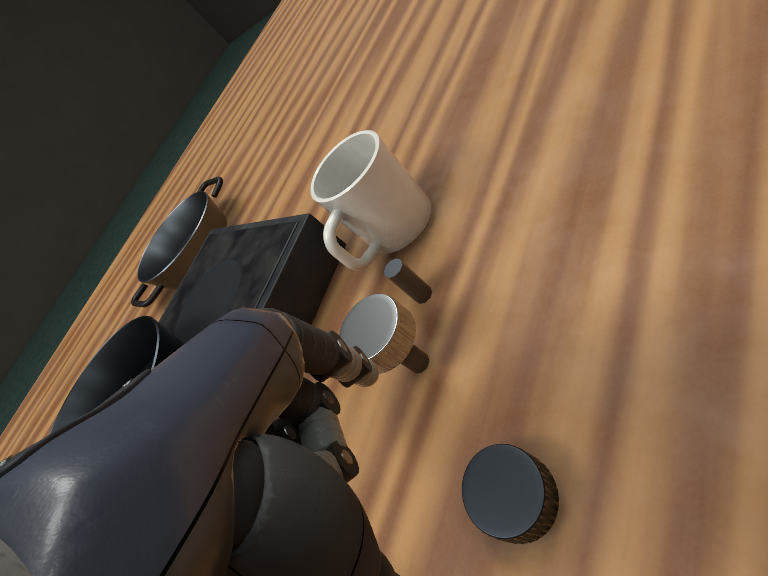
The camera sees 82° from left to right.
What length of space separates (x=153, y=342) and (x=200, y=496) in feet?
1.514

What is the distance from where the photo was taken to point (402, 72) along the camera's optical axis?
0.618m

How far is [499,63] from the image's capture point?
482mm

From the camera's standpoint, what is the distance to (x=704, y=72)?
1.041 feet

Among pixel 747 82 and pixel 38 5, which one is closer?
pixel 747 82

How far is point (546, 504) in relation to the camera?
0.227m

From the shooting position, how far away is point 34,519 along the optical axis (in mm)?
61

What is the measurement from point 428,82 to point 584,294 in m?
0.385

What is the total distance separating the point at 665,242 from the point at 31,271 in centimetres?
654.3

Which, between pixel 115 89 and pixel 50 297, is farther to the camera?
pixel 115 89

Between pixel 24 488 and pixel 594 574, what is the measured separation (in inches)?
9.54

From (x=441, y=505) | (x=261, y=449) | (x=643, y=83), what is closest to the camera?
(x=261, y=449)

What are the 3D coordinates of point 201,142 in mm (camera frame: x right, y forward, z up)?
(-469, 1129, 374)

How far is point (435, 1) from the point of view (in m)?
0.670

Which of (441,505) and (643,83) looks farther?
(643,83)

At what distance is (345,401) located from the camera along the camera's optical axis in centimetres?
37.2

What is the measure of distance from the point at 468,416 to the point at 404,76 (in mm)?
492

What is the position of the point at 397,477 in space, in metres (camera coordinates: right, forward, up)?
(0.009, 0.306, -0.132)

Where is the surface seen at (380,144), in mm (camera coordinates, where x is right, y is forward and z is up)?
(-3, 371, 121)

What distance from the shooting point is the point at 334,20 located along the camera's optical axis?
94.5 centimetres

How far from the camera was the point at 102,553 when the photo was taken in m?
0.061

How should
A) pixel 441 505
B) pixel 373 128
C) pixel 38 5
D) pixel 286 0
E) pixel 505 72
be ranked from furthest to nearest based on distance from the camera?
pixel 38 5 → pixel 286 0 → pixel 373 128 → pixel 505 72 → pixel 441 505

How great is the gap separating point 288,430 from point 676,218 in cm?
26.4
